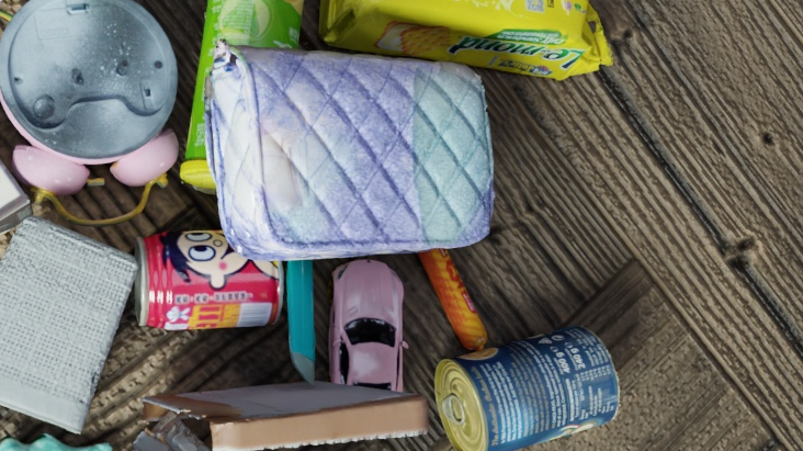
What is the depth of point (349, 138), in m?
0.618
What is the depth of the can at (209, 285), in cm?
68.1
